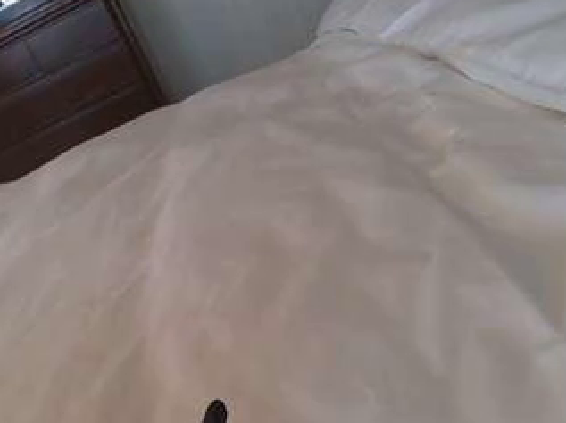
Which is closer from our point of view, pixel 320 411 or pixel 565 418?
pixel 565 418

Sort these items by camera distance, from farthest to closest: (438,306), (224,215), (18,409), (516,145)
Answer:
(224,215) → (516,145) → (18,409) → (438,306)

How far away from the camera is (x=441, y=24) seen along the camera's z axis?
0.898 m

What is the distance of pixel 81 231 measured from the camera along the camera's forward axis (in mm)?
873

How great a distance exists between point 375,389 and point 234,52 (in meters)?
3.074

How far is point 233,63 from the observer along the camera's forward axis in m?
3.373

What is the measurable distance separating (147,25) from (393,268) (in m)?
2.962

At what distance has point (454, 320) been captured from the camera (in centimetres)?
44.7

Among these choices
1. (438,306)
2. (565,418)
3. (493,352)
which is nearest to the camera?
(565,418)

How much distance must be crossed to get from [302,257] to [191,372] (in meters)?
0.138

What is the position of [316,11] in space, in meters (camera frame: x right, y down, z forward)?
(0.142, -0.901, 3.344)

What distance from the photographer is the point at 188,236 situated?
698mm

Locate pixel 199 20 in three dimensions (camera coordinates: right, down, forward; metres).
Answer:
(-0.391, -0.870, 3.290)

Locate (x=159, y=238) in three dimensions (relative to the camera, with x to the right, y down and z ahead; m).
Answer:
(-0.131, 0.028, 0.735)

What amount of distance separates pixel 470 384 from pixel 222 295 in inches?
9.24

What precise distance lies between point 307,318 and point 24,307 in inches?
14.52

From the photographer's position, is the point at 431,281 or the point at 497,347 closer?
the point at 497,347

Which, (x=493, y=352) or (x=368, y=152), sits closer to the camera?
(x=493, y=352)

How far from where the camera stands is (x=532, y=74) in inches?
26.08

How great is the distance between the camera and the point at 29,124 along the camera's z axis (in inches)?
111.48

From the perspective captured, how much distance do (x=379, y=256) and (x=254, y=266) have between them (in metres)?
0.109

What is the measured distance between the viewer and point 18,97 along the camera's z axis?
279.1 cm

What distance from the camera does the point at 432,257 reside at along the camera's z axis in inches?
20.22
